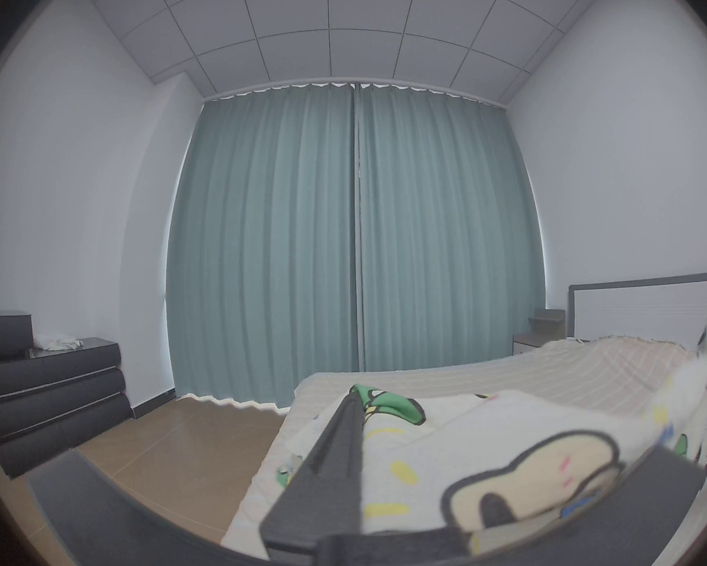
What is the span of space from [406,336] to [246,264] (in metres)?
1.26

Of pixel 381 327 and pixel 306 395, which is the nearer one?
pixel 306 395

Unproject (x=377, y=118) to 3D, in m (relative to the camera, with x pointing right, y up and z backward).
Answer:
(0.199, 1.444, -1.550)

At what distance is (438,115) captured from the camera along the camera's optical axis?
1.58 meters

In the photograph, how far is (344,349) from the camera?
1.40 meters

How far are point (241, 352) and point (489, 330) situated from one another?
1.91 metres

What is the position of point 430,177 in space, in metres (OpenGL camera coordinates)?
(0.611, 0.847, -1.512)

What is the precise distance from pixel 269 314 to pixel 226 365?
1.862ft

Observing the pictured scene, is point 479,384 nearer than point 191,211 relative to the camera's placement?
Yes

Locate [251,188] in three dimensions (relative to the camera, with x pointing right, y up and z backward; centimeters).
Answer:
(-80.3, 73.8, -148.3)

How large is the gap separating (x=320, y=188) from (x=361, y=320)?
3.290ft

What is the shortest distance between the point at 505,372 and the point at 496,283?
0.80m

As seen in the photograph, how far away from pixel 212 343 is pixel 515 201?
283.5cm

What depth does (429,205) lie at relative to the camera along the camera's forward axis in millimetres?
1491

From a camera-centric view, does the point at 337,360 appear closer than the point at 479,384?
No

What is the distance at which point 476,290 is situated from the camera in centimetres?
145.3

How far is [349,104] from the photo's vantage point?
155.8cm

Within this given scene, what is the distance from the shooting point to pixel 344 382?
39.77 inches

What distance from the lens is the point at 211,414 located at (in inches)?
48.73

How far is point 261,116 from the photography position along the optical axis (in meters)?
1.54

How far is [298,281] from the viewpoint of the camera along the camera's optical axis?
1.43 m
